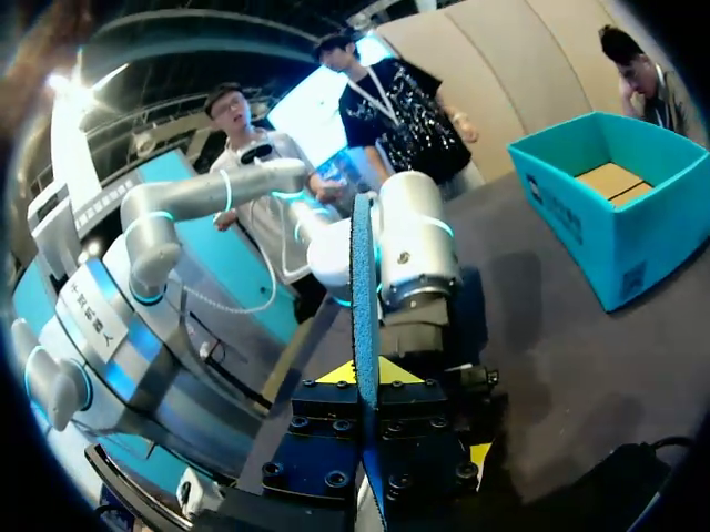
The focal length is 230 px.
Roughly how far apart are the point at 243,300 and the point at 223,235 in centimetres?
79.5

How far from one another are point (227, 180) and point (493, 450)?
65.8cm

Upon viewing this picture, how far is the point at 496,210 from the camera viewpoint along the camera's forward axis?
50.3 centimetres

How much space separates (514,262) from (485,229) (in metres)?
0.15

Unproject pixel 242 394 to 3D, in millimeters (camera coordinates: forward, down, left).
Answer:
(1057, 695, 735)

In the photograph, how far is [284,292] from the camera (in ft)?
8.94

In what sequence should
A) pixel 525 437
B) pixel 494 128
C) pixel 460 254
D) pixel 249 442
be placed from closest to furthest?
1. pixel 525 437
2. pixel 460 254
3. pixel 249 442
4. pixel 494 128

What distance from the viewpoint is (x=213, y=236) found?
2.16 metres

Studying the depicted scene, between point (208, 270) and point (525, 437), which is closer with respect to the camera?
point (525, 437)

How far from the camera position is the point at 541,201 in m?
0.33

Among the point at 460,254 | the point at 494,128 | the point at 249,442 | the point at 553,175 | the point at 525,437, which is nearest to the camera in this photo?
the point at 525,437

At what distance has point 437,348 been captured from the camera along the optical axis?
16.5cm

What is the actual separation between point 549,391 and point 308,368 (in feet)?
1.53

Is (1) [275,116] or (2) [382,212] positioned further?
(1) [275,116]

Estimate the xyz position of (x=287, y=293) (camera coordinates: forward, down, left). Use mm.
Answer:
(2761, 255, 1029)

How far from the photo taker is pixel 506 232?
418mm

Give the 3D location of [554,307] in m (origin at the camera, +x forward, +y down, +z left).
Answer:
(0.239, 0.047, -0.244)

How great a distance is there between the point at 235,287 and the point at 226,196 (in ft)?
7.04

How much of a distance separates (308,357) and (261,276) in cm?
232.2

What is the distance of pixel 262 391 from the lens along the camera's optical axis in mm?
1997

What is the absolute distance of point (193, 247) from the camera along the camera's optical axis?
6.331ft

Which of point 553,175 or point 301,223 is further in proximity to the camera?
point 301,223

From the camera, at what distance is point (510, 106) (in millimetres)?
1241
